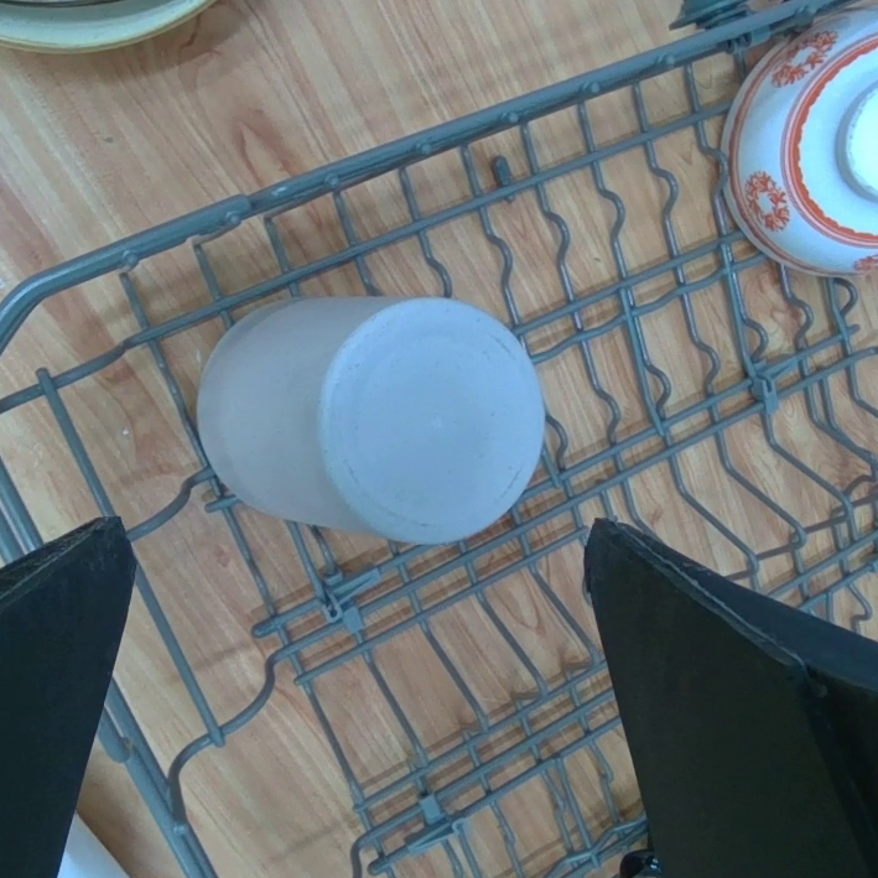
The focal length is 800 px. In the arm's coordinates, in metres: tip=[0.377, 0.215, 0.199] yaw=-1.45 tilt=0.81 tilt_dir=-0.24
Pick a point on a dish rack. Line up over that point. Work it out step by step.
Dish rack: pixel (404, 221)
Going straight down, the gripper lands at: (262, 467)
Gap right in the image: about 0.082 m
Gap up in the image: about 0.083 m
Image right, in the arm's axes = (cos(yaw), sin(yaw)) = (cos(-1.45), sin(-1.45)) = (0.121, -0.993)
Image up, in the arm's axes = (-sin(yaw), cos(yaw)) = (0.993, 0.121)
Move = gap right * image right + gap up * image up = 0.082 * (0.121, -0.993) + 0.083 * (0.993, 0.121) = (0.092, -0.071) m
Target = tip + move = (0.377, 0.215) + (0.092, -0.071) = (0.469, 0.144) m
Length of the move = sqrt(0.092^2 + (-0.071)^2) = 0.116 m
Lined up to begin with (within 0.02 m)? 0.116 >= 0.02, so no
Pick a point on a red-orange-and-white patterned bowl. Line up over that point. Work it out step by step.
Red-orange-and-white patterned bowl: pixel (877, 107)
Going straight down, the gripper lands at: (262, 467)
Gap right in the image: about 0.236 m
Gap up in the image: about 0.119 m
Image right, in the arm's axes = (cos(yaw), sin(yaw)) = (cos(-1.45), sin(-1.45)) = (0.121, -0.993)
Image up, in the arm's axes = (-sin(yaw), cos(yaw)) = (0.993, 0.121)
Move = gap right * image right + gap up * image up = 0.236 * (0.121, -0.993) + 0.119 * (0.993, 0.121) = (0.147, -0.220) m
Target = tip + move = (0.377, 0.215) + (0.147, -0.220) = (0.524, -0.005) m
Length of the move = sqrt(0.147^2 + (-0.220)^2) = 0.265 m
Lined up to begin with (within 0.02 m)? 0.265 >= 0.02, so no
